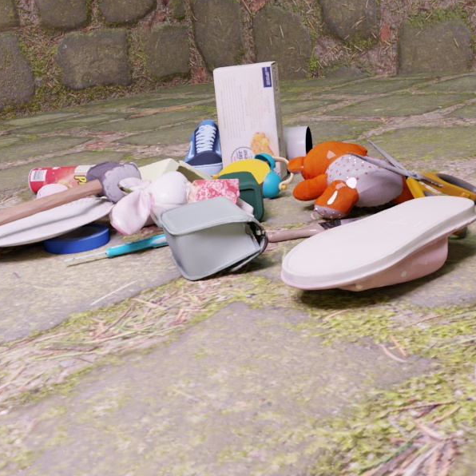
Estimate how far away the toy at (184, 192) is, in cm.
99.4
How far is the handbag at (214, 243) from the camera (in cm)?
88.3
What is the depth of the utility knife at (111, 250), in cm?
96.6
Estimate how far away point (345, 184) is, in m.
1.026
